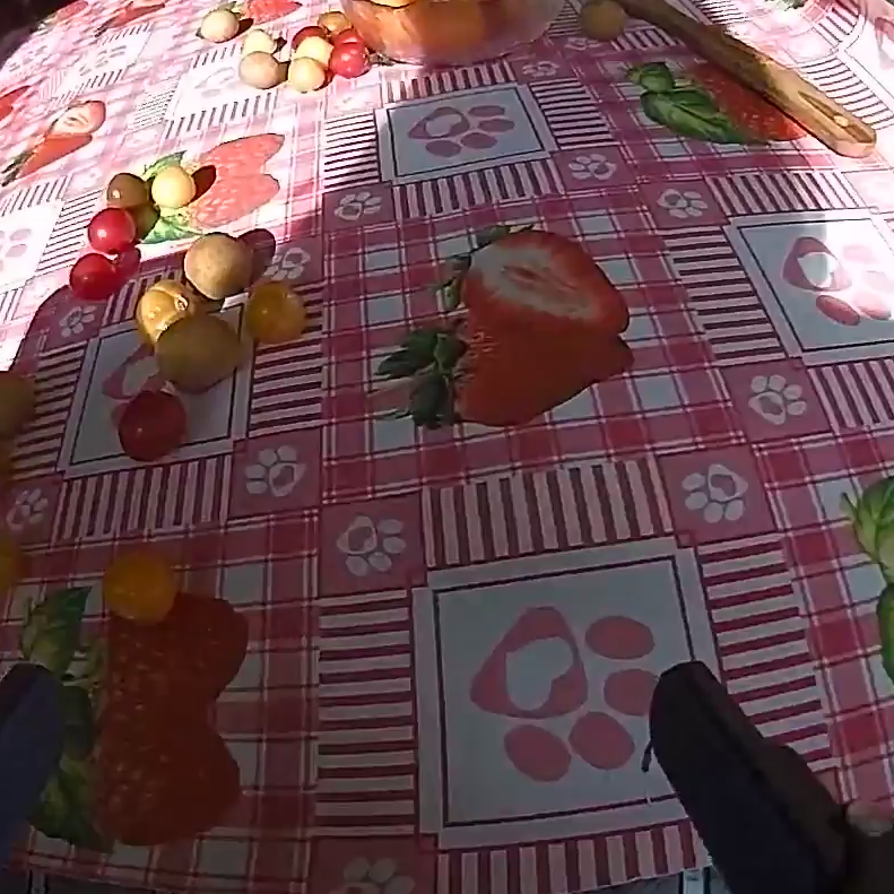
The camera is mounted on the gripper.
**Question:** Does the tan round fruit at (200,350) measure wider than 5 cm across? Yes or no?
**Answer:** no

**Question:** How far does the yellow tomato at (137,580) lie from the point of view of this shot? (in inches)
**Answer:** Approximately 7.2 in.

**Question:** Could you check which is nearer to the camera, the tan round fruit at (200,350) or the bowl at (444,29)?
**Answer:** The tan round fruit sits closer.

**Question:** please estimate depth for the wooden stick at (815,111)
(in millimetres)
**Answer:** Estimated at 227 mm.

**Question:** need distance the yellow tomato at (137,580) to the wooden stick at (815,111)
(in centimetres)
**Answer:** Roughly 32.7 cm.

